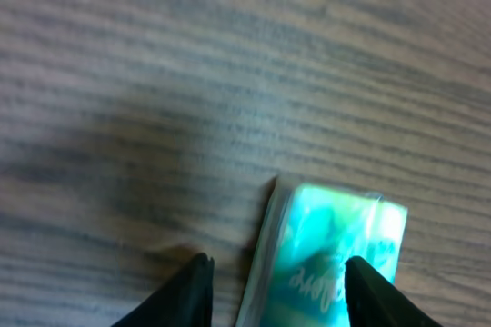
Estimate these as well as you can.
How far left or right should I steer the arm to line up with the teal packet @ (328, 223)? Looks like 14 millimetres to the right.
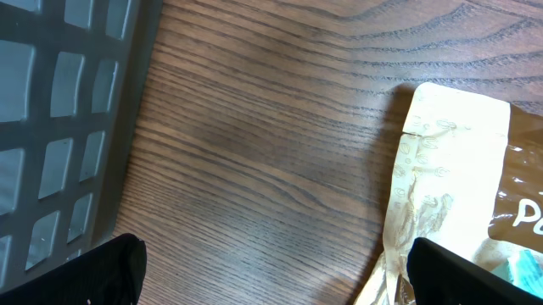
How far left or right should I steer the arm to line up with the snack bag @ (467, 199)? Looks like 87 millimetres to the right.
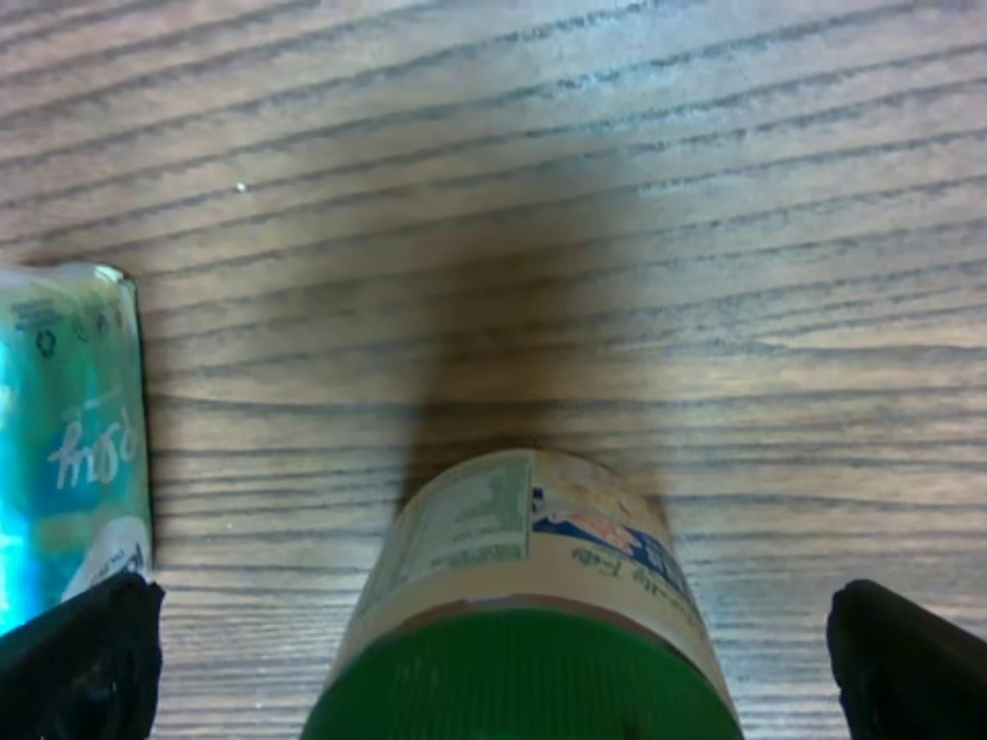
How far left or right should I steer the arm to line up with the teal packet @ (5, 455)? Looks like 80 millimetres to the left.
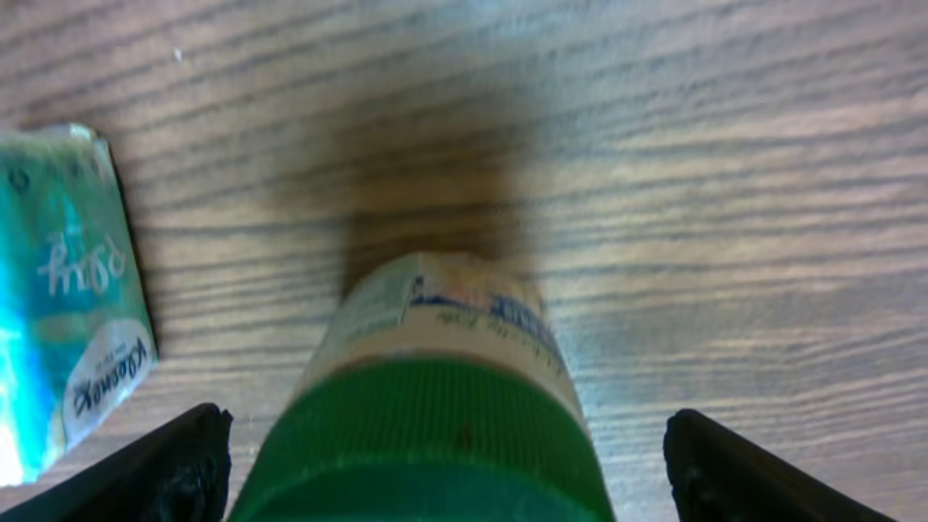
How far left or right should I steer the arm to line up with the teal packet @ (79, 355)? Looks like 91 millimetres to the left.
